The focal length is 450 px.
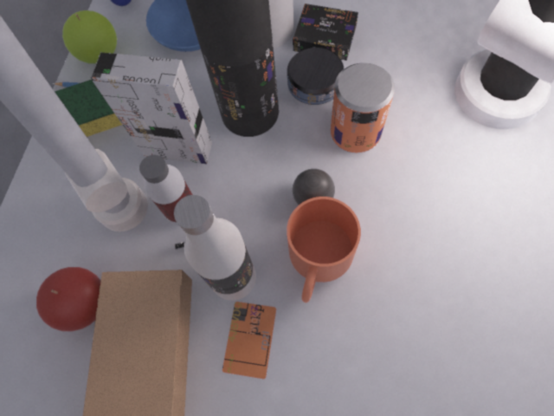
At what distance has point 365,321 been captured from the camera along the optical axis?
55.4cm

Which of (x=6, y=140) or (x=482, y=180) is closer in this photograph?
(x=482, y=180)

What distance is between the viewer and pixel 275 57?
0.716 m

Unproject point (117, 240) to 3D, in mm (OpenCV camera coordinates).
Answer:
(-218, 44, 613)

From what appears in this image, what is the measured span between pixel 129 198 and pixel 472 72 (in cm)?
51.1

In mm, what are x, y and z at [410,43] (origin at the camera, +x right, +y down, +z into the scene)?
(212, -260, 711)

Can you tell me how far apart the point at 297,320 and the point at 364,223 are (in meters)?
0.157

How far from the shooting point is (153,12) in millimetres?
729

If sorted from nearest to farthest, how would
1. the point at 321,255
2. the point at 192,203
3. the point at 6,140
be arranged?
the point at 192,203 < the point at 321,255 < the point at 6,140

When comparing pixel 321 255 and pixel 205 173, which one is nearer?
pixel 321 255

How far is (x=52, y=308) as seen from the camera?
0.513 meters

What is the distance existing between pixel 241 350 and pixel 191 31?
1.685 ft

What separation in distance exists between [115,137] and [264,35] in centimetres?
30.1

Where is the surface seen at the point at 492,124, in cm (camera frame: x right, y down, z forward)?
(30.4, -11.8, 63.5)

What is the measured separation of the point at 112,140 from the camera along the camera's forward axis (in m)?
0.675

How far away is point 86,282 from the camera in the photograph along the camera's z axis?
53.2cm

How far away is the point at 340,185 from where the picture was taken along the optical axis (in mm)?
626

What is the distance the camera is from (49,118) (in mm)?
407

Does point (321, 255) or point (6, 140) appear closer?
point (321, 255)

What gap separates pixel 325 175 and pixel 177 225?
213 millimetres

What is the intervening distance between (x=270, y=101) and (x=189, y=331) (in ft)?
1.049

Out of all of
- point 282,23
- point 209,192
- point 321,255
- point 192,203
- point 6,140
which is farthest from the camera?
point 6,140

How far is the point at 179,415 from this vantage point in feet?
1.653
